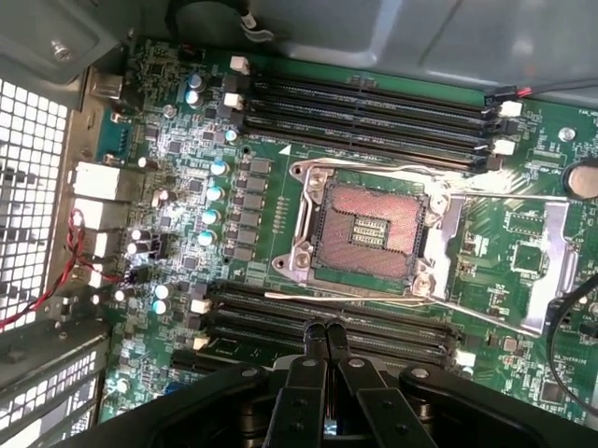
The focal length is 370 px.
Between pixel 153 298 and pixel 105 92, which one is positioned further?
pixel 153 298

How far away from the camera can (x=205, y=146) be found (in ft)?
0.716

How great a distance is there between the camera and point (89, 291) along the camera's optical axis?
21.7 centimetres

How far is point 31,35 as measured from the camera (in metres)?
0.138

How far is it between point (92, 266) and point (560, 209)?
235 mm

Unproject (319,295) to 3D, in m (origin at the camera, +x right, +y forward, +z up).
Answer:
(0.012, 0.214, -0.039)

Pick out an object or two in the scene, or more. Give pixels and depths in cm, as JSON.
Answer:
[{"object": "CPU socket", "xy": [363, 234], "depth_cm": 21.3}]

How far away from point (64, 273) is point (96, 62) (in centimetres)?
11.5

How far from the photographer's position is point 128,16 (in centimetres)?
17.5

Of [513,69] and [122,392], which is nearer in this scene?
[513,69]

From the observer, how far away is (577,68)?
168 mm

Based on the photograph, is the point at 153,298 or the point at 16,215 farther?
the point at 153,298

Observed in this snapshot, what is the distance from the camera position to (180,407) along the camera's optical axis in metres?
0.082

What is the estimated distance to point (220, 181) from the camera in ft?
0.715

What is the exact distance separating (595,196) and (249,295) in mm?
201

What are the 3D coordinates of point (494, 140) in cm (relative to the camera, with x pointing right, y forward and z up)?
(10.4, 19.3, 4.7)

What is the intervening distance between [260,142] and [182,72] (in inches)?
2.50

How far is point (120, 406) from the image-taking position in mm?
226
